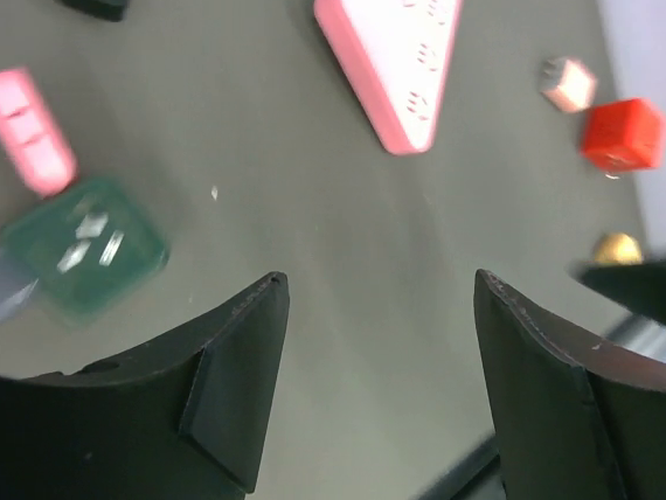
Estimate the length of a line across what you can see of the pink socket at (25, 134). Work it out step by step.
Physical size ≈ 2.3 cm
Opposite edges: (4, 146), (53, 119)
Size in the image = sqrt((53 - 4)^2 + (146 - 119)^2) = 56 px
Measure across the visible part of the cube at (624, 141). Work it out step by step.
Physical size ≈ 7.8 cm
Opposite edges: (624, 101), (624, 171)
Size in the image = 171 - 101 = 70 px
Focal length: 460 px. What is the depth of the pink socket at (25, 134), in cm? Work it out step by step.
Depth = focal length * physical size / size in the image = 460 * 2.3 / 56 = 18.9 cm
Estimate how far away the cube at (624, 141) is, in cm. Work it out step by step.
Depth = focal length * physical size / size in the image = 460 * 7.8 / 70 = 51.3 cm
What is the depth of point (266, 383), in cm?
12.4
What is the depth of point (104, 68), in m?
0.27
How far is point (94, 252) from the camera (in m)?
0.21
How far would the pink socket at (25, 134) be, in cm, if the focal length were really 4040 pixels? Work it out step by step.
Depth = focal length * physical size / size in the image = 4040 * 2.3 / 56 = 165.9 cm
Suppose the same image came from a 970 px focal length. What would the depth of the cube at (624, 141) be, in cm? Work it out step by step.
Depth = focal length * physical size / size in the image = 970 * 7.8 / 70 = 108.1 cm
